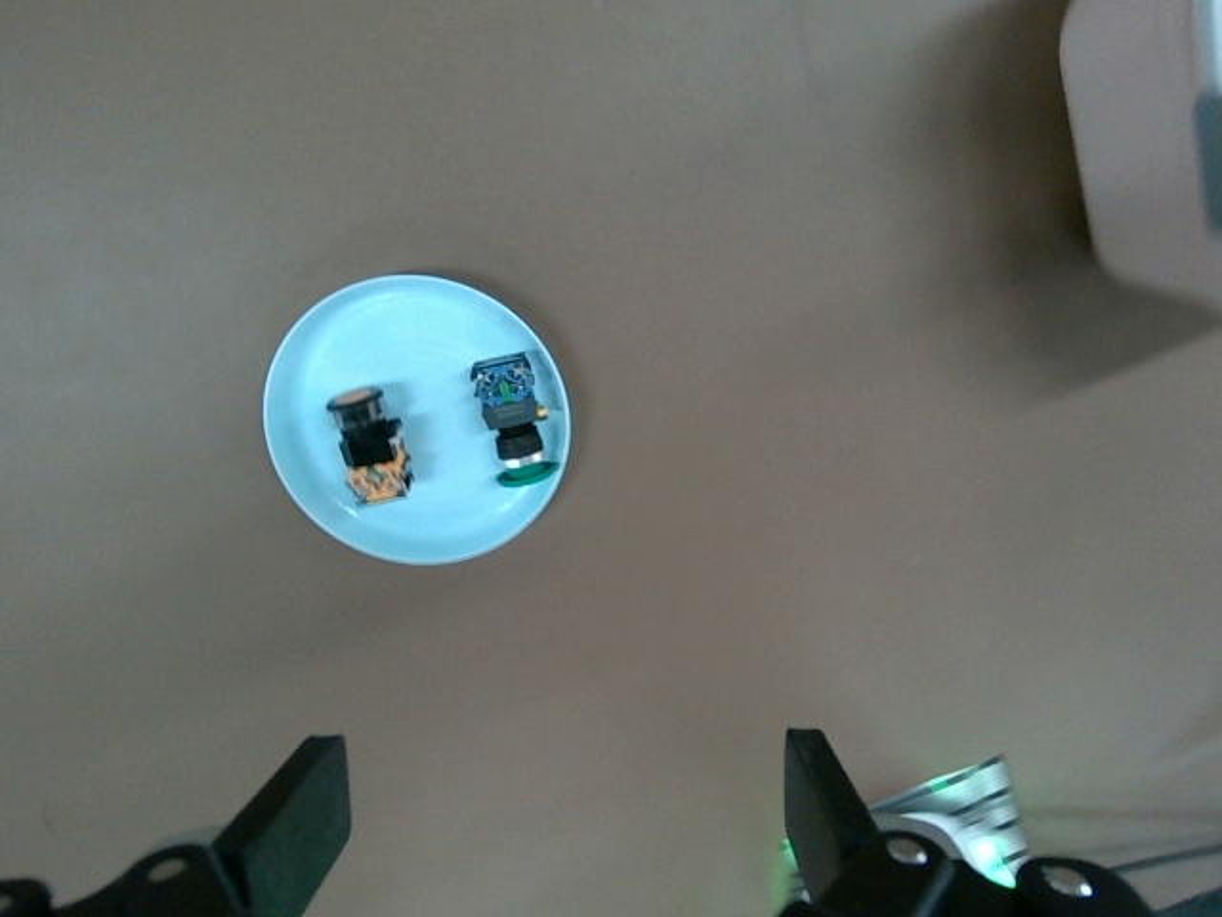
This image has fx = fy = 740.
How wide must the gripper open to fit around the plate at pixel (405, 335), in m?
0.186 metres
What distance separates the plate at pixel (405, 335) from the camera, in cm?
45.1 centimetres
